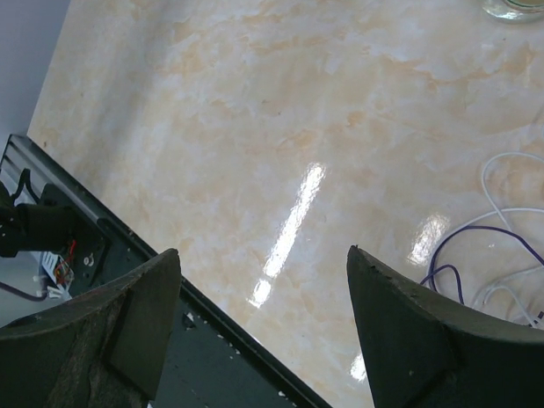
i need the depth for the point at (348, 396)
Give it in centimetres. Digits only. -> 25.4
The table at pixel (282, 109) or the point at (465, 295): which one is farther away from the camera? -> table at pixel (282, 109)
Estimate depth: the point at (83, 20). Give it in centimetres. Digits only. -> 55.5
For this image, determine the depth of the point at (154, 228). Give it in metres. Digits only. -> 0.397
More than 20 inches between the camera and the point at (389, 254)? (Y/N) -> N
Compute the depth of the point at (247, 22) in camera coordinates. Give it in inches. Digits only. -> 14.0
